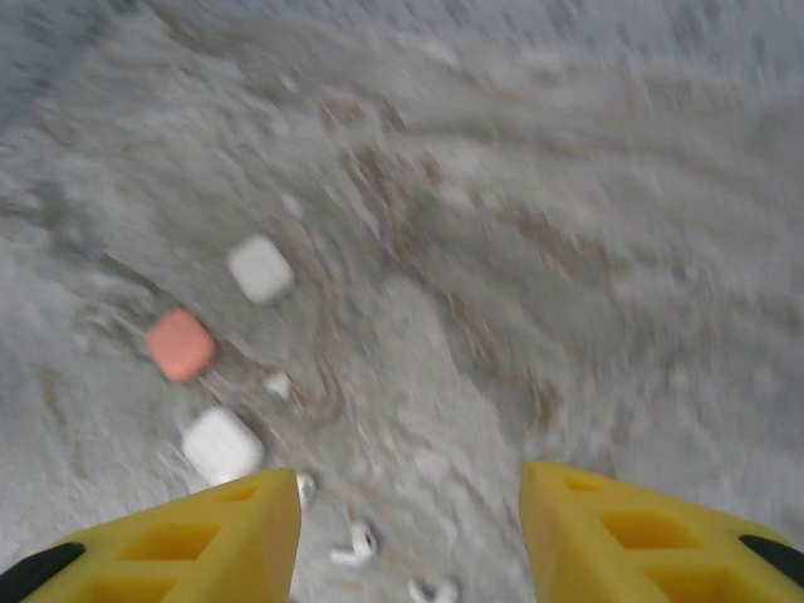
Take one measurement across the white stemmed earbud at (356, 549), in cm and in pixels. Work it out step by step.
Actual size ≈ 3.0 cm
Opposite edges: (343, 566), (371, 530)
Apparent size = √((371 - 343)² + (566 - 530)²) = 46 px
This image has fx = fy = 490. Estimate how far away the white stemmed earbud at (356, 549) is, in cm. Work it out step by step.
Depth = focal length × actual size / apparent size = 490 × 3.0 / 46 = 32.0 cm
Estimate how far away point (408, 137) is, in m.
0.481
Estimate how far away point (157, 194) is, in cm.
50.8
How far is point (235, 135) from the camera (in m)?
0.530
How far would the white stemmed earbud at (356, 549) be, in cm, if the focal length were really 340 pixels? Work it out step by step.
Depth = focal length × actual size / apparent size = 340 × 3.0 / 46 = 22.2 cm
